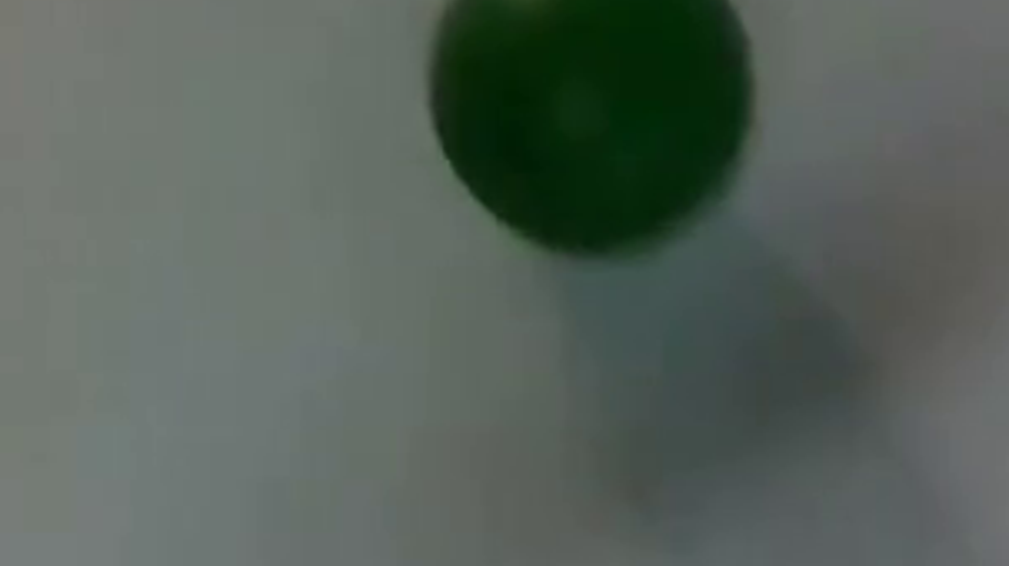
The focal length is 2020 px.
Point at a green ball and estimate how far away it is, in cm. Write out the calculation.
Location: (591, 54)
Edge pixels: (431, 86), (750, 86)
Size in pixels = 750 - 431 = 319 px
Actual size ≈ 4.1 cm
Depth = focal length × actual size / size in pixels = 2020 × 4.1 / 319 = 26.0 cm
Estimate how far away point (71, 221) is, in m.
0.29
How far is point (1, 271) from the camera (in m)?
0.29
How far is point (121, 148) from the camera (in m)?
0.30
